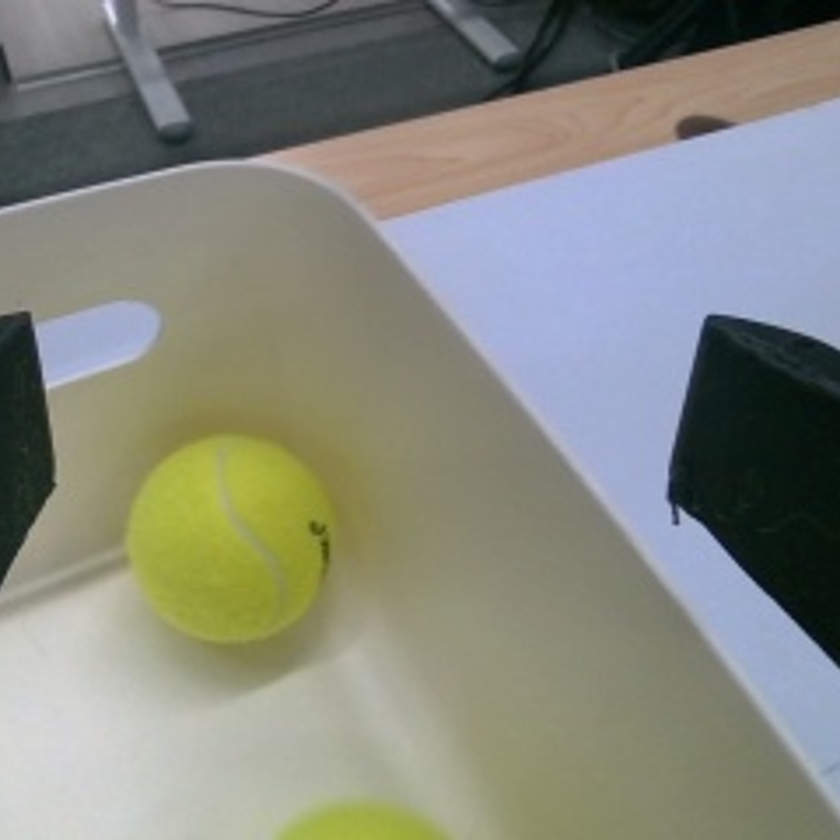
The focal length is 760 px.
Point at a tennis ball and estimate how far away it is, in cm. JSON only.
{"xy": [229, 512], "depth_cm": 22.5}
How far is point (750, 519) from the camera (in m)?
0.086
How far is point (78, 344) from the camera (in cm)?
32.8
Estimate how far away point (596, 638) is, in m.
0.154
